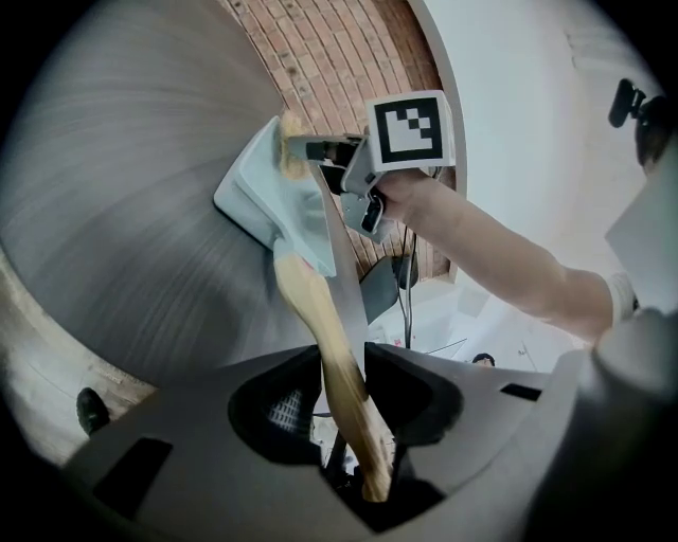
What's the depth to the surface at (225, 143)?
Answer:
about 11.1 cm
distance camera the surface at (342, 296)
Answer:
about 36.5 cm
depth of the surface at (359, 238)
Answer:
about 93.5 cm
